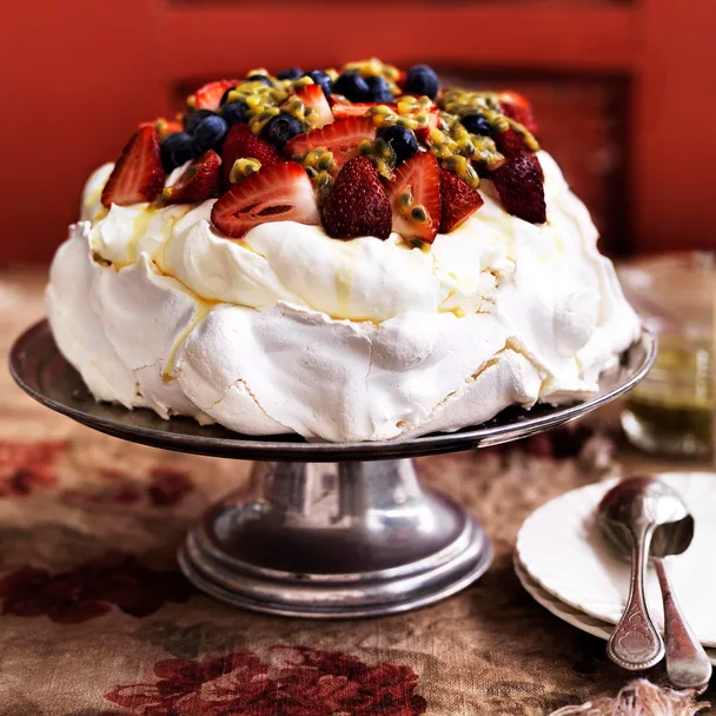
- Am I right that the whole strawberry @ <357, 203> is wider than 60 mm? True or false?
= False.
- So which is further, the glass jar or the silver cake stand?
= glass jar
- How far is the cracked meringue crust @ <338, 317> away from the silver cake stand @ <320, 501>? In mm, please. Number only.
= 122
- Next, the distance between the whole strawberry @ <357, 203> and the halved strawberry @ <266, 200>. In mm, please. Number only.
= 40
- Measure the glass jar for me, longest side. In mm, please. Number only.
= 115
- Can you estimate how long the cracked meringue crust is? In mm, please. Number only.
= 248
